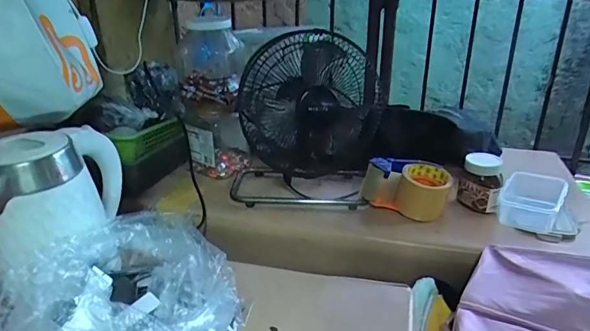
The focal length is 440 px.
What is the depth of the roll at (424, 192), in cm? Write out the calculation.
Opposite edges: (431, 165), (415, 220)
True span ≈ 10.7 cm
Span in the image = √((431 − 415)² + (220 − 165)²) = 57 px
Distance from the camera = focal length × true span ÷ span in the image = 440 × 10.7 ÷ 57 = 82.6 cm
